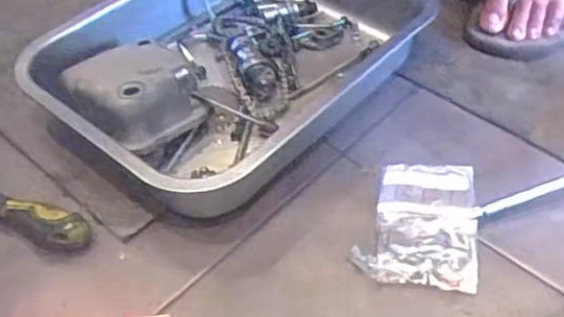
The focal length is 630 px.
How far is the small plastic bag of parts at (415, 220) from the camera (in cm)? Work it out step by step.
Endpoints: (349, 254), (477, 254)
Real size: about 10.4 cm
Apparent size = 477 - 349 = 128 px
Distance = focal length * real size / apparent size = 630 * 10.4 / 128 = 51.2 cm
